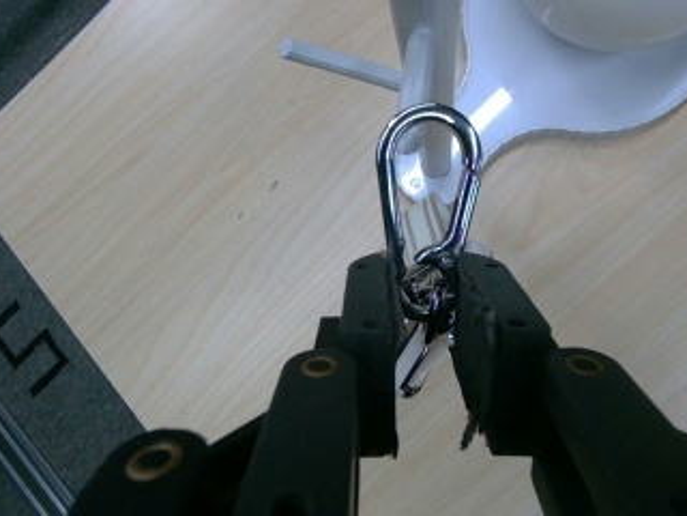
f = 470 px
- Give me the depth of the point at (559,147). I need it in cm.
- 30.6 cm
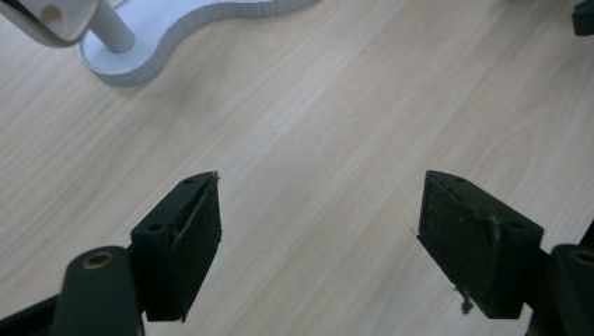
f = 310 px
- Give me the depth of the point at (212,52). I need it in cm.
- 22.7 cm
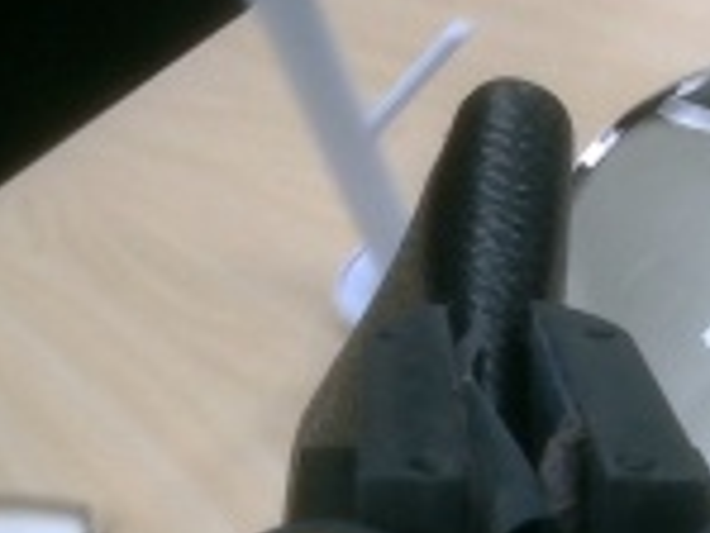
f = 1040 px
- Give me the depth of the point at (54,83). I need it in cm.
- 105.4 cm
